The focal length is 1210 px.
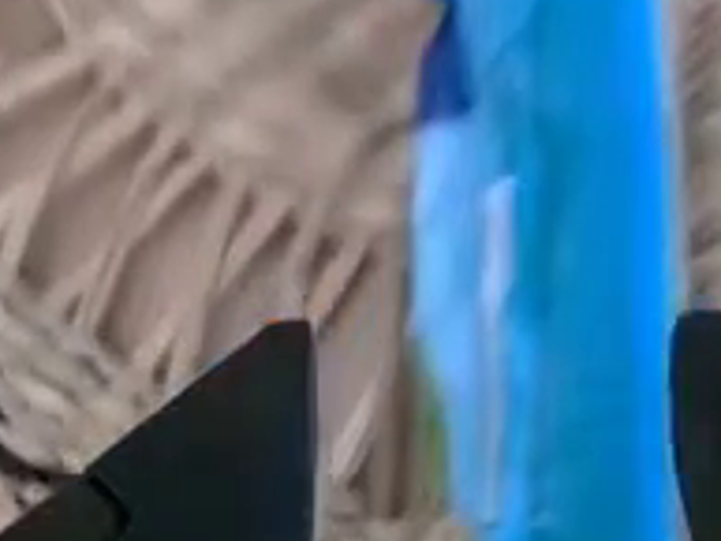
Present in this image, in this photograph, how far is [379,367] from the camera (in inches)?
7.31

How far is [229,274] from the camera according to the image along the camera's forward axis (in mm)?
190

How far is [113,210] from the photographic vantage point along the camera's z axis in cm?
19.4

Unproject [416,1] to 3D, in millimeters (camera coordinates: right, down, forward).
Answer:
(9, -44, 192)

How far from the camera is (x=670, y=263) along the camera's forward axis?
0.496 feet

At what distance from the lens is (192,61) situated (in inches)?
7.69

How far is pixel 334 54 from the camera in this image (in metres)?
0.192

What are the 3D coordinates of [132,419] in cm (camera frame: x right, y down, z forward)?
(-3.5, 2.2, 19.0)

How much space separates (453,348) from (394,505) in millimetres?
32

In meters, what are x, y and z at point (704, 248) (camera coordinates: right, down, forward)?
(0.052, -0.004, 0.182)

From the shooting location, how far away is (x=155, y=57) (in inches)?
7.73

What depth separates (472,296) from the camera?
16.2cm

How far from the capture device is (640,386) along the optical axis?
0.491ft
